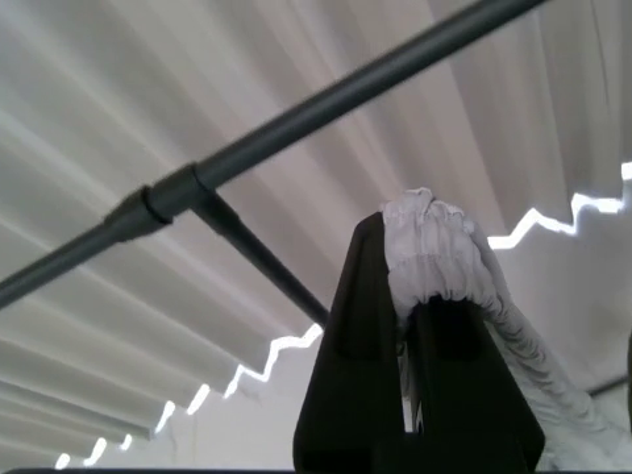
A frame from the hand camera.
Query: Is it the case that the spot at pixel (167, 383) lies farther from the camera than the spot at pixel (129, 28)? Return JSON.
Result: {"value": true}
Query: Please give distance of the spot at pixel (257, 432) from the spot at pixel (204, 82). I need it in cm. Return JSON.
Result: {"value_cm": 113}
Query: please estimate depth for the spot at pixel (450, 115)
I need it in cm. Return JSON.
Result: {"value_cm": 106}
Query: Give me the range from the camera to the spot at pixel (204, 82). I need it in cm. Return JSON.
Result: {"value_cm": 90}
